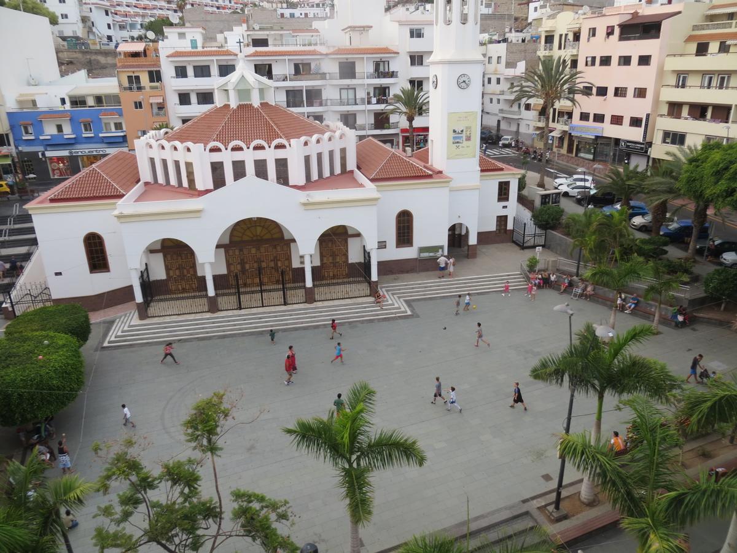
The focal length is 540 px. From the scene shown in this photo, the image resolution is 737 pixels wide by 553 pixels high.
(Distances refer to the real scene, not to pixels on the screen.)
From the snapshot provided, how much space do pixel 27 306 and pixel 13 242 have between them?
13.2 metres

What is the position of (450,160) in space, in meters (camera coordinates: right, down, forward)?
(5.11, -7.21, 33.78)

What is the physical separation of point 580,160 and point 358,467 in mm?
54299

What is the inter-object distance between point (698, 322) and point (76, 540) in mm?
27963

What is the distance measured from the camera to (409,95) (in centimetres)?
4900

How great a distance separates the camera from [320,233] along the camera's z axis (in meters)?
29.2

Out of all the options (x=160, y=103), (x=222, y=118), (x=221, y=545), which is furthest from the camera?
(x=160, y=103)

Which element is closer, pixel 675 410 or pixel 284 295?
pixel 675 410

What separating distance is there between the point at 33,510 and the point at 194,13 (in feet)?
260

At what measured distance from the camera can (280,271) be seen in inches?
1223

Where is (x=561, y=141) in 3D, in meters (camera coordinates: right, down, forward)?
(22.07, -15.45, 62.16)

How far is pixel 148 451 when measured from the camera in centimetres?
1927

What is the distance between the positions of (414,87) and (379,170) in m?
27.9

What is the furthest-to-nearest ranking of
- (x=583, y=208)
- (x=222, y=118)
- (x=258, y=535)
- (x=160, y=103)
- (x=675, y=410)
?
(x=160, y=103), (x=583, y=208), (x=222, y=118), (x=675, y=410), (x=258, y=535)

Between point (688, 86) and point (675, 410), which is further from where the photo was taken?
point (688, 86)

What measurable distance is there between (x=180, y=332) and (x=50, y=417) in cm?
800

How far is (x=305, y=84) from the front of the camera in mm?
54656

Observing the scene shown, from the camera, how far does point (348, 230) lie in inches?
1238

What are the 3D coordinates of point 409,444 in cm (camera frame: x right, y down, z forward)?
(92, 378, 1222)

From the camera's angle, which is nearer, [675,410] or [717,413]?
[717,413]

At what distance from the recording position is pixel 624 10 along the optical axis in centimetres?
5144

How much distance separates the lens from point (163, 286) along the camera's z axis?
101 ft

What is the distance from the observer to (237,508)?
12.0 meters
